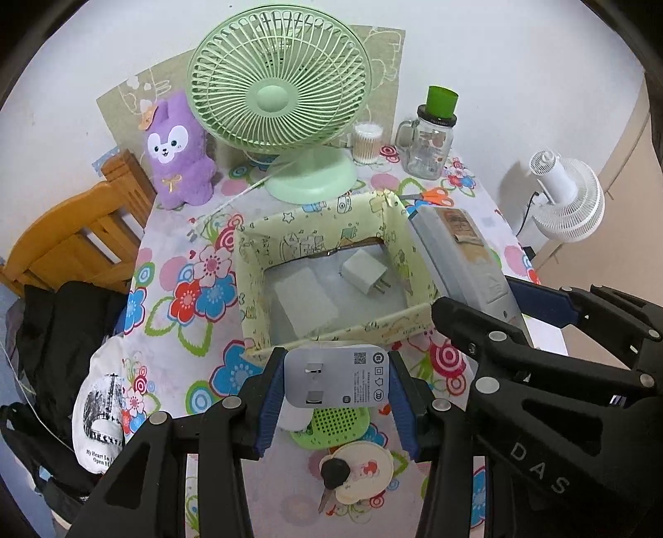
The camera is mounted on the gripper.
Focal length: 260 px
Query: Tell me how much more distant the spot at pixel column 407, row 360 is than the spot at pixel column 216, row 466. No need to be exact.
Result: 25 cm more distance.
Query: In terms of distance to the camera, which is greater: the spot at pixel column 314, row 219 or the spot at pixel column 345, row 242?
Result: The farther one is the spot at pixel column 345, row 242.
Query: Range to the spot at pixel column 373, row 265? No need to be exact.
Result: Somewhere near 32 cm.
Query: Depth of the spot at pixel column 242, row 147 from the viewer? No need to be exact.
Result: 30 cm from the camera.
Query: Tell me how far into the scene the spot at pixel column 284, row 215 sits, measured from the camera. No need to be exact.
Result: 27 cm from the camera.
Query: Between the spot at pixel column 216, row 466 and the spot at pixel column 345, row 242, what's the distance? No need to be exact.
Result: The distance is about 31 cm.
